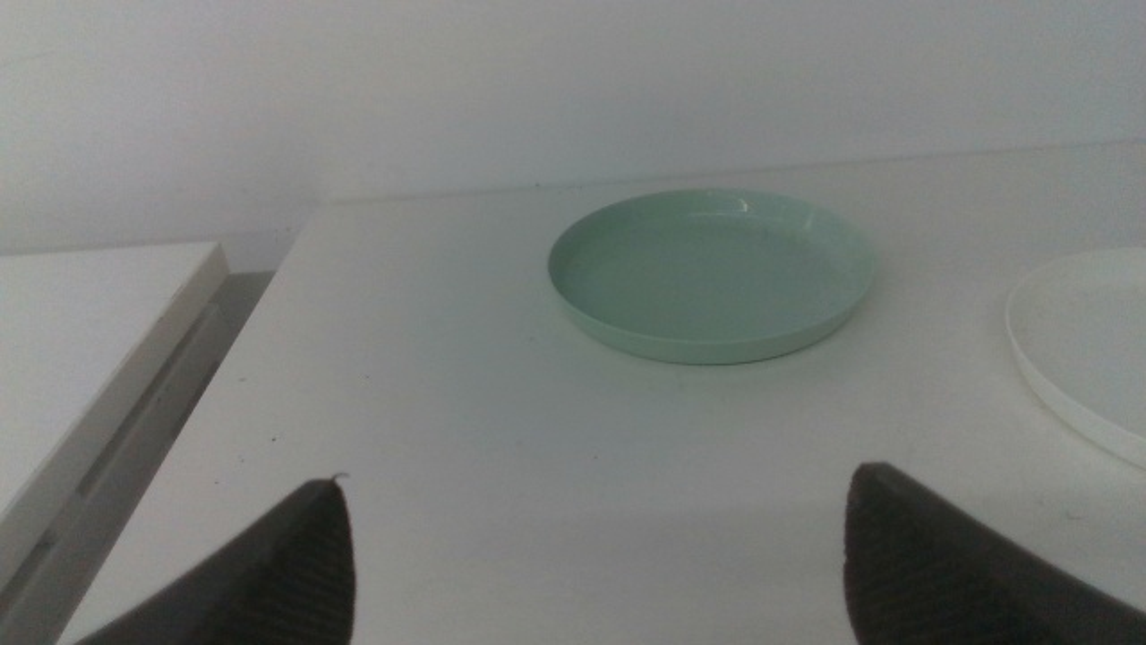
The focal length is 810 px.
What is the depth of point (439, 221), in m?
0.585
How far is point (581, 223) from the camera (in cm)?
51.2
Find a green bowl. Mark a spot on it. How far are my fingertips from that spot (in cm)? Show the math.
Where the fingertips would meet: at (607, 521), depth ≈ 11.9 cm
Green bowl: at (713, 271), depth ≈ 48.3 cm
Forward = object depth - fingertip depth = 48.3 - 11.9 = 36.4 cm
Right of the fingertips ≈ 7.5 cm
Down from the fingertips ≈ -6.2 cm
Distance = √(forward² + right² + down²) = √(36.4² + 7.5² + (-6.2)²) = 37.7 cm
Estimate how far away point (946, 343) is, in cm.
40.6
